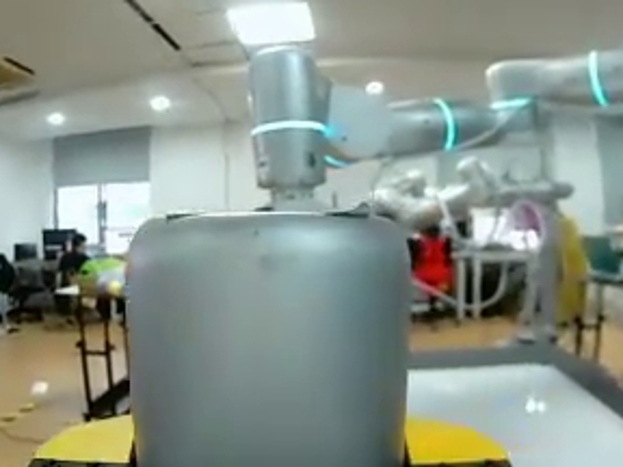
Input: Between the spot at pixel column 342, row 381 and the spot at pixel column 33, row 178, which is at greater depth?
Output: the spot at pixel column 33, row 178
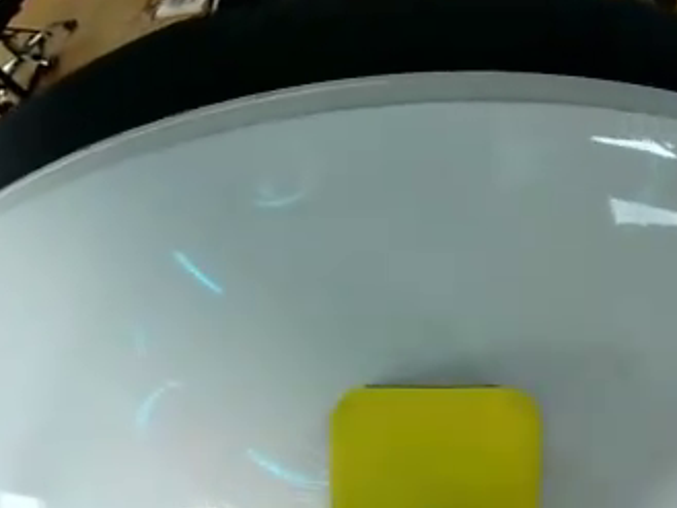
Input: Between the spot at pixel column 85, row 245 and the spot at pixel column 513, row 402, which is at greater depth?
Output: the spot at pixel column 85, row 245
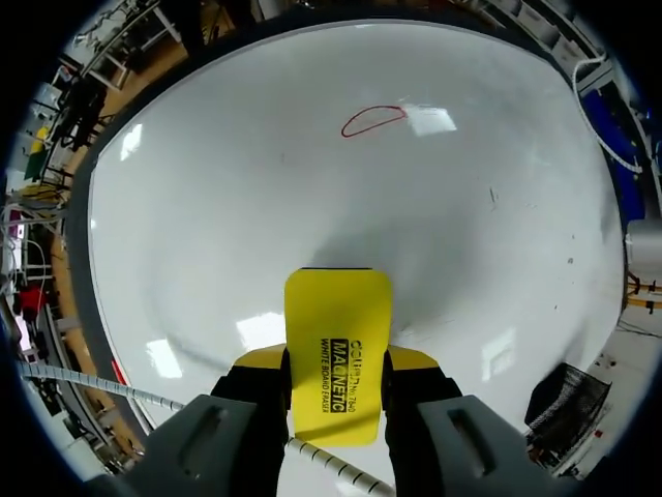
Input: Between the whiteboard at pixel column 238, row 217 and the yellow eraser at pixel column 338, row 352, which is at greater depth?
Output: the whiteboard
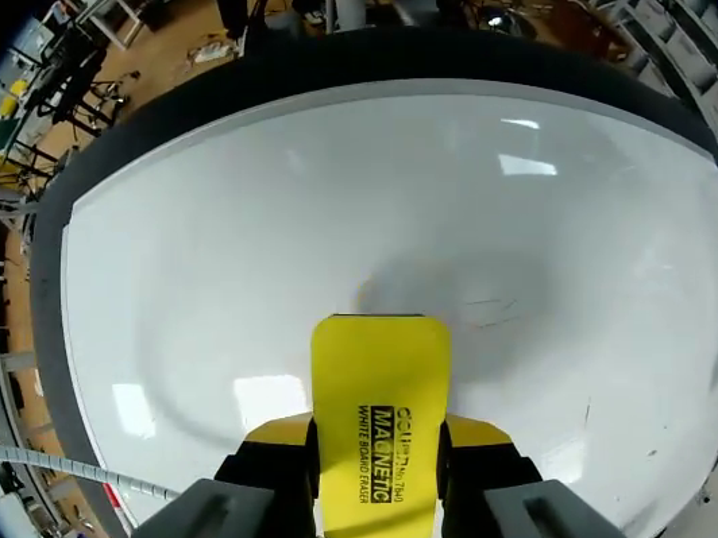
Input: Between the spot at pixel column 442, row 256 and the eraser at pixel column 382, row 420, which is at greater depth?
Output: the spot at pixel column 442, row 256
